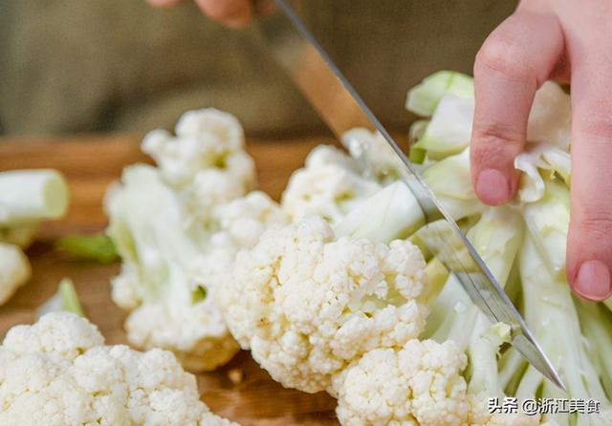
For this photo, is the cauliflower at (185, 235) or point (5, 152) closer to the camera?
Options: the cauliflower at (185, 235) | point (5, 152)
the cauliflower at (185, 235)
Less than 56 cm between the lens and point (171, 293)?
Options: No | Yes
Yes
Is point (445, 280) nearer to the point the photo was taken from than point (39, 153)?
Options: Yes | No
Yes
